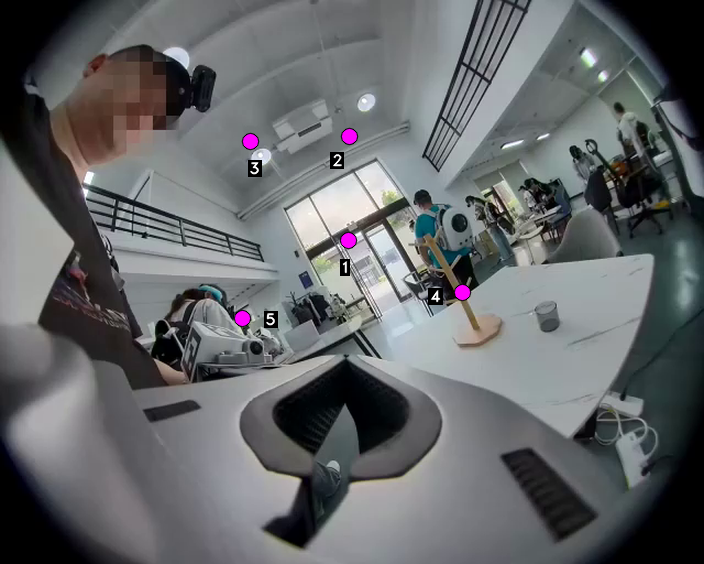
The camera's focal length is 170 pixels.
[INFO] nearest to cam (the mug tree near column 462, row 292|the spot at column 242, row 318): The mug tree near column 462, row 292
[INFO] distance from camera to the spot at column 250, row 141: 3.1 meters
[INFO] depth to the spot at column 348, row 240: 4.8 meters
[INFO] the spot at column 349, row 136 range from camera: 4.1 meters
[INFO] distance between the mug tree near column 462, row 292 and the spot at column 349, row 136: 5.6 meters
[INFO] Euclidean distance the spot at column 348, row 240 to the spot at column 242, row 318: 4.2 meters
